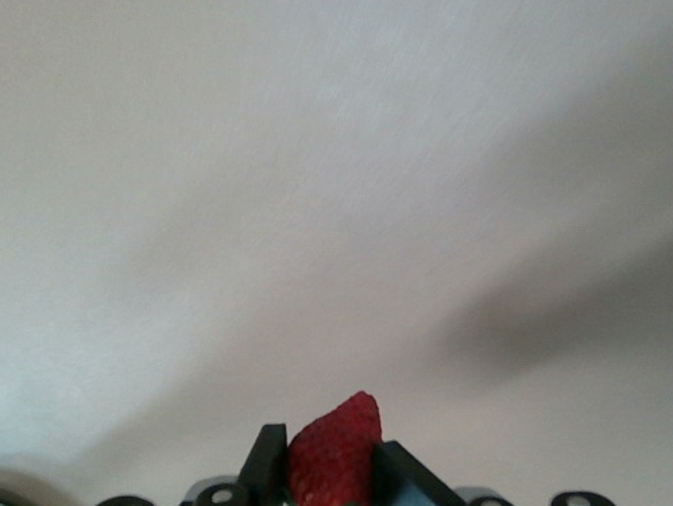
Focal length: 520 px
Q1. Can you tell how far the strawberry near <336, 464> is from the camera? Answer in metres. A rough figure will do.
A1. I'd estimate 0.14 m.

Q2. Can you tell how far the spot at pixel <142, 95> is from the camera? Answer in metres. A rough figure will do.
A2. I'd estimate 0.26 m.

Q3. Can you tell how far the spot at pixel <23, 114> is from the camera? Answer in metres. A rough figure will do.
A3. I'd estimate 0.29 m.

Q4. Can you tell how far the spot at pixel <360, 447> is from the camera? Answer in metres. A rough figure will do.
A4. I'd estimate 0.14 m.

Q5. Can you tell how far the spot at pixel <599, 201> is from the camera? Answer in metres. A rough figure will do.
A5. I'd estimate 0.19 m.

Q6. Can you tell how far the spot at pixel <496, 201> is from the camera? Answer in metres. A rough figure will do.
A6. I'd estimate 0.21 m.

